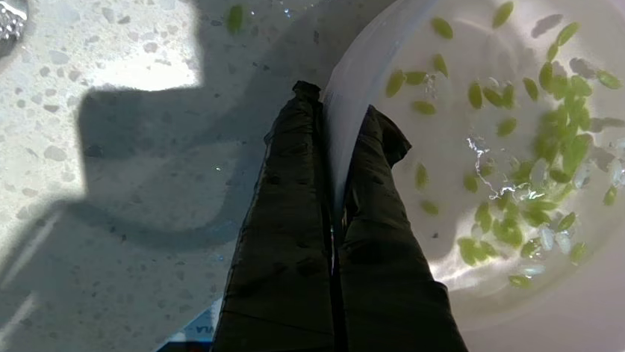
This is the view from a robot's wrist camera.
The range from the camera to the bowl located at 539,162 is 17.5 cm.
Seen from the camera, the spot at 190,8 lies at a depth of 13.6 cm.
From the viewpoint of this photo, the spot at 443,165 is 17.0 cm away.
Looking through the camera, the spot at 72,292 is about 15.1 cm away.
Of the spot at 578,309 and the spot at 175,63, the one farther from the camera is the spot at 578,309.
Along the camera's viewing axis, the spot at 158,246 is 15.6 cm out.
